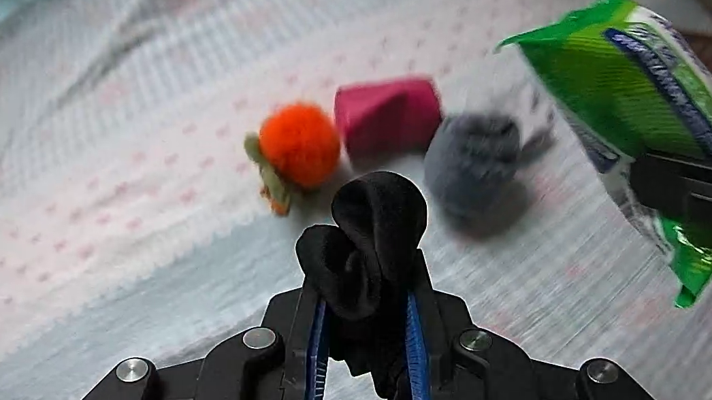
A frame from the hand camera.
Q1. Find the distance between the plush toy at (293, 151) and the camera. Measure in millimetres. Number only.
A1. 335

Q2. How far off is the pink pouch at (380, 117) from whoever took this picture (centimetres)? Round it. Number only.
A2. 38

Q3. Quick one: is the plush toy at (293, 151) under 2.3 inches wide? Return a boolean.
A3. false

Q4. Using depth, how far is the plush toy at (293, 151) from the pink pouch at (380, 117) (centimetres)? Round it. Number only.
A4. 9

